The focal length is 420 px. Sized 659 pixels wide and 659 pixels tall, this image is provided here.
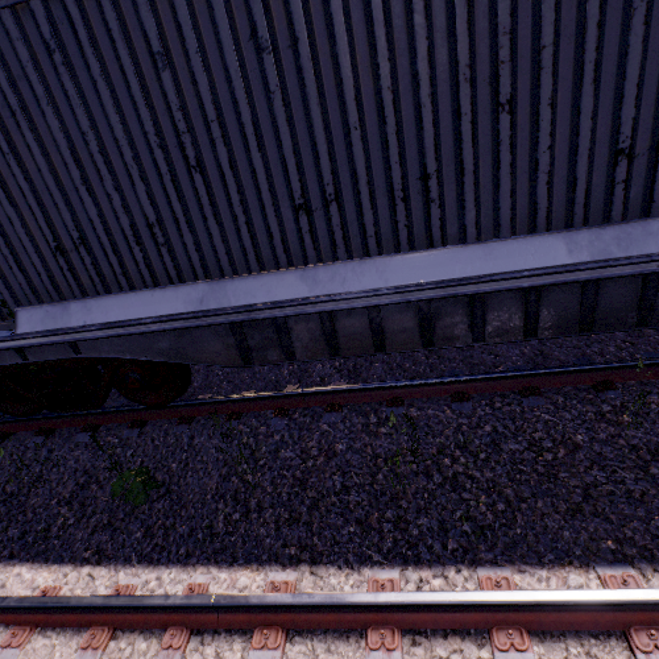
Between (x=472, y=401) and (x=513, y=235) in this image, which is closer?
(x=513, y=235)

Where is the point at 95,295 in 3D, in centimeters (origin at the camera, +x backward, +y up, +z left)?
(-441, 34, 239)

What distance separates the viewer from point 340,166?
353 cm

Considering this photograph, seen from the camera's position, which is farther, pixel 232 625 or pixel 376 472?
pixel 376 472

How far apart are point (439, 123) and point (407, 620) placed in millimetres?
3468

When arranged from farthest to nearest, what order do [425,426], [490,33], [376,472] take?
[425,426], [376,472], [490,33]

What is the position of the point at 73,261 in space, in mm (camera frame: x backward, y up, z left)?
(-4325, 672, 2564)

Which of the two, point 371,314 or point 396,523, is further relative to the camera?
point 371,314

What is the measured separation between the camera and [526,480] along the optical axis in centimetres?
348

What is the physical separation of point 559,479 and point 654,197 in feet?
7.73

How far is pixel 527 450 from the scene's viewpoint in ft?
12.2

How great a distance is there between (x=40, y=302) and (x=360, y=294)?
11.3ft

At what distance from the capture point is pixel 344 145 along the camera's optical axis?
3457mm

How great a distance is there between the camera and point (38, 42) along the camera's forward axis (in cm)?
348

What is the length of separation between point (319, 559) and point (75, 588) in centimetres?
193

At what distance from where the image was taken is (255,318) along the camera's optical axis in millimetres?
4008

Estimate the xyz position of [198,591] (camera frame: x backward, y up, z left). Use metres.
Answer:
(-2.97, -1.87, 0.93)

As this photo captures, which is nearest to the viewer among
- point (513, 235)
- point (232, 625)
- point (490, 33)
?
point (232, 625)

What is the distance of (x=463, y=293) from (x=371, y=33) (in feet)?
6.75

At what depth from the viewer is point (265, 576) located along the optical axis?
302 centimetres

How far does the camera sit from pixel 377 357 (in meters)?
5.60

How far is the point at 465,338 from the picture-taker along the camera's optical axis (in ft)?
12.9

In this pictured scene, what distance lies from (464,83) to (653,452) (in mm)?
3322
